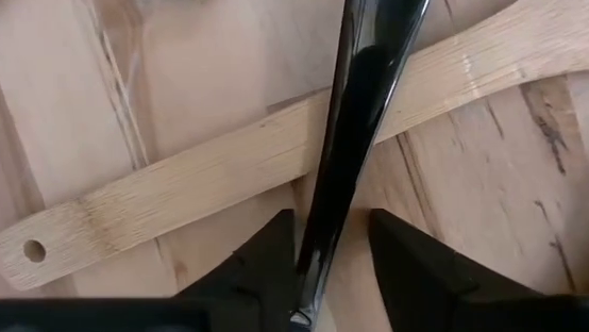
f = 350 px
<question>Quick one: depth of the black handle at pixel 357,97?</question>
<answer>3.5 inches</answer>
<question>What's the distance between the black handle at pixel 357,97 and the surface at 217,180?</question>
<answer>2.0 inches</answer>
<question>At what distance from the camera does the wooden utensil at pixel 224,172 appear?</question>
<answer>4.2 inches</answer>
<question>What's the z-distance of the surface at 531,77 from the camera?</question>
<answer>3.6 inches</answer>
